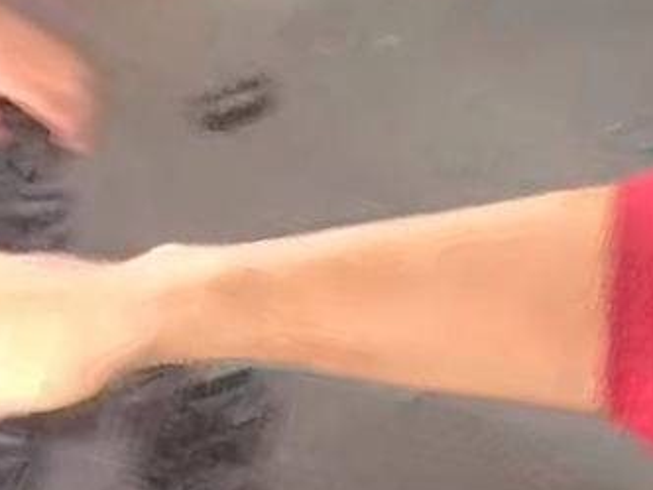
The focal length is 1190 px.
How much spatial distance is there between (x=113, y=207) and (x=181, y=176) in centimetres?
5.9

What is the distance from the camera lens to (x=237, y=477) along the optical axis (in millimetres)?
785

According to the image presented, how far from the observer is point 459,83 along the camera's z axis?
92.8cm

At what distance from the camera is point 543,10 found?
0.996m

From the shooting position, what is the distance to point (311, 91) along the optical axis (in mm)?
954

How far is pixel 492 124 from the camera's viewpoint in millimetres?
923

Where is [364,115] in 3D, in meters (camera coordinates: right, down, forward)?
(0.031, -0.100, 0.942)

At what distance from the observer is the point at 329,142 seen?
94.8cm

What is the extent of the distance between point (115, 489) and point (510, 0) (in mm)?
499

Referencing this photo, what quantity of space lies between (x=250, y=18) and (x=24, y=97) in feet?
0.601

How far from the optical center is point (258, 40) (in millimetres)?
959

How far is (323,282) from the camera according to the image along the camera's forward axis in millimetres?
426

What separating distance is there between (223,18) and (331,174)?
0.146 meters

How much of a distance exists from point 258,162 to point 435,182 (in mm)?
138

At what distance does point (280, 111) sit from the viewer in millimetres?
951

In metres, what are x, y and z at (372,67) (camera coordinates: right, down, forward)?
(0.038, -0.139, 0.962)

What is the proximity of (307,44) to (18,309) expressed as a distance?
0.530 m

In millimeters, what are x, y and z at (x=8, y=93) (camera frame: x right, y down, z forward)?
(-239, -113, 971)
